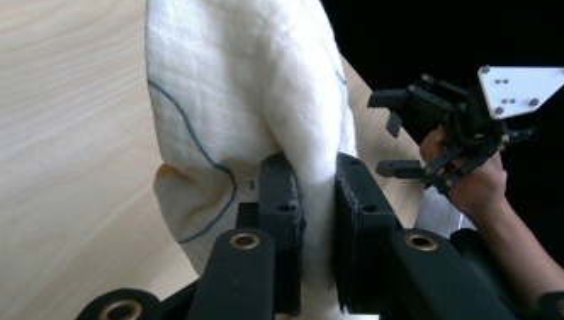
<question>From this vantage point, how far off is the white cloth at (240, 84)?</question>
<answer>3.9 inches.</answer>
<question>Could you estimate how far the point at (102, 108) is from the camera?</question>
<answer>10.2 inches.</answer>
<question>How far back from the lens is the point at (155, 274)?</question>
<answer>9.1 inches.</answer>
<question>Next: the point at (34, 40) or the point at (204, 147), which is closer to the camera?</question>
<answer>The point at (204, 147).</answer>
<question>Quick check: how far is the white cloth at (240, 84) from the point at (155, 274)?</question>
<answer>6.9 inches.</answer>
